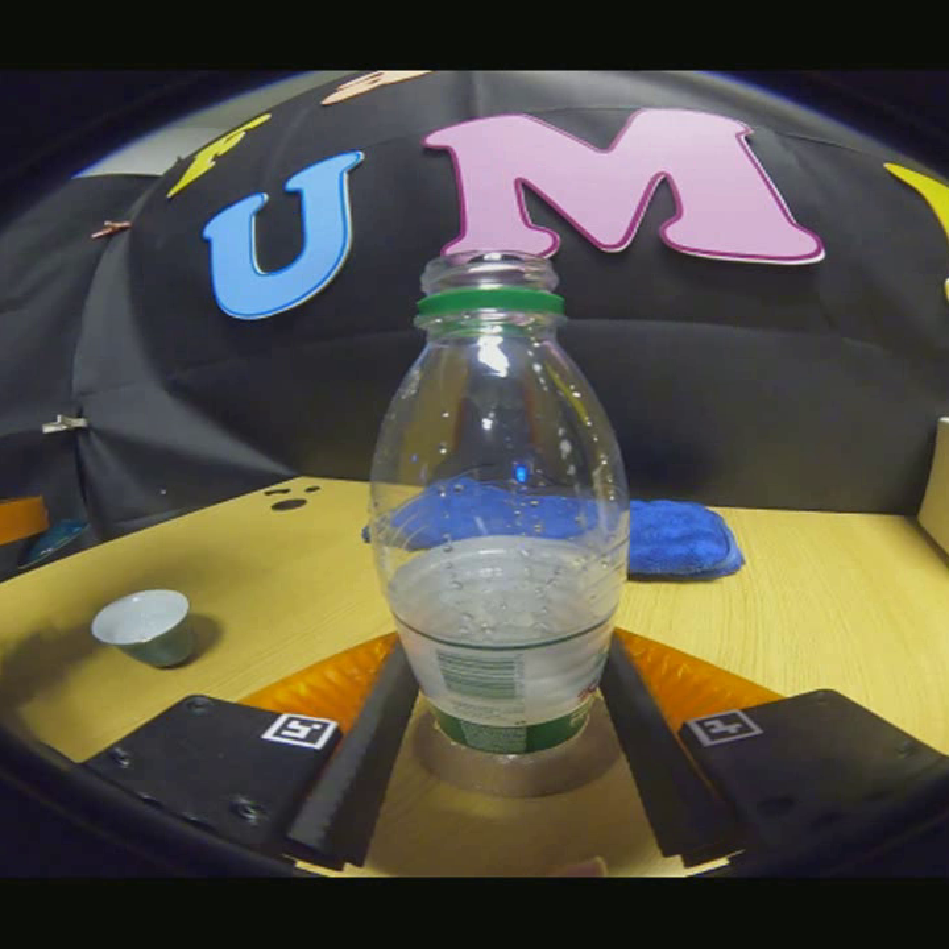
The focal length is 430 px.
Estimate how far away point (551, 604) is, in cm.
9.7
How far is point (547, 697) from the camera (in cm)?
10.9
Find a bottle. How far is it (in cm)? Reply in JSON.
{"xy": [494, 479], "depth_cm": 9.0}
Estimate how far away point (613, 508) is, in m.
0.10
